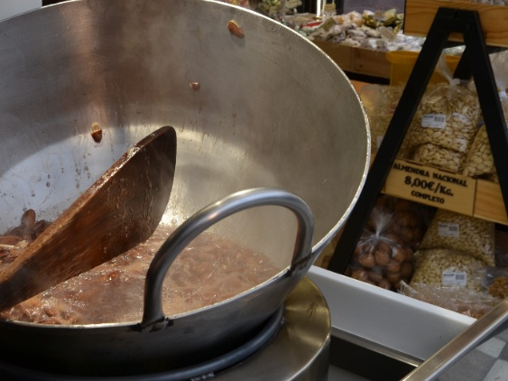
### Which of the wooden spatula and the wok handle at (209, 220) is at the greater distance from the camera?
The wooden spatula

